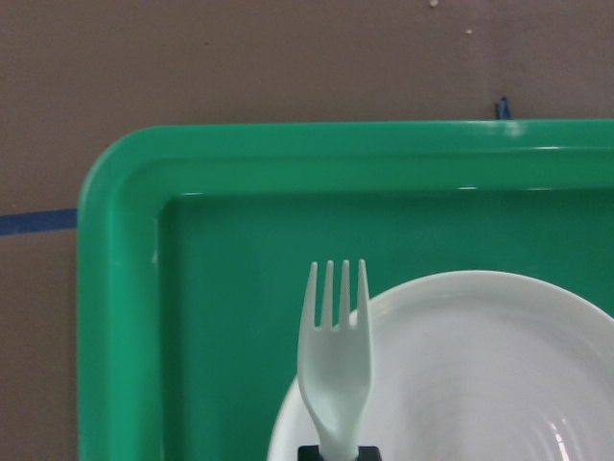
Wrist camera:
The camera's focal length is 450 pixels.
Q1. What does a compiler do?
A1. Translates source code into machine code

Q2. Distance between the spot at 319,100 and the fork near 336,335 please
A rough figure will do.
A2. 0.13 m

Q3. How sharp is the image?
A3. The image is a little soft and grainy.

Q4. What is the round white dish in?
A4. The round white dish is in a green tray.

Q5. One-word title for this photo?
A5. Fork

